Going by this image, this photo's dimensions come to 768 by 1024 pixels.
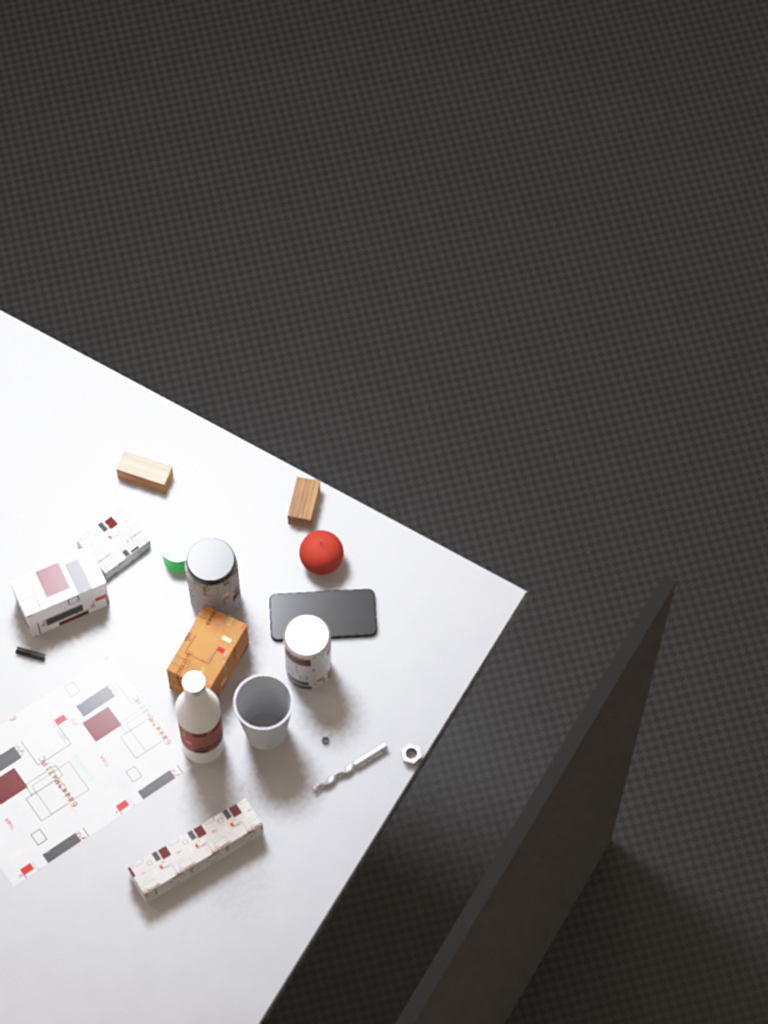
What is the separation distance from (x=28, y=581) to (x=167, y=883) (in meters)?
0.478

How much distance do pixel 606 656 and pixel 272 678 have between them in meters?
1.155

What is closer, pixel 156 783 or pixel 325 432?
pixel 156 783

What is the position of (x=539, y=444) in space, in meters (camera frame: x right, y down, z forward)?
(0.282, -0.123, 4.963)

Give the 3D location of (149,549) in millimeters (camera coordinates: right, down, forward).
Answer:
(-340, 54, 3965)

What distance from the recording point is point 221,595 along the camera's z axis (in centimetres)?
383.4

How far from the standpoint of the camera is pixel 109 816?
378.9 cm

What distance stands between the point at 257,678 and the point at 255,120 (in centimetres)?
178.9

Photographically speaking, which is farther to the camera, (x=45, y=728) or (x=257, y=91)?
(x=257, y=91)

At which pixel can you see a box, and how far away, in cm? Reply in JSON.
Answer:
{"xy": [60, 591], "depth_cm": 385.1}

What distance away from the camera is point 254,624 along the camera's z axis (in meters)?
3.915

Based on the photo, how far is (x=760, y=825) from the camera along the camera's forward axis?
465.1 centimetres

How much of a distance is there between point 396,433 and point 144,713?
4.093 feet

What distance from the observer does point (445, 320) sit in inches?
199.71

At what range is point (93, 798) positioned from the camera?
3.800 m

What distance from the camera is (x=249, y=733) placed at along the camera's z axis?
377.1 cm

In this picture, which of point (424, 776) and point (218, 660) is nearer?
point (218, 660)

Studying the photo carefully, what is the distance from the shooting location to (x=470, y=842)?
463.5cm
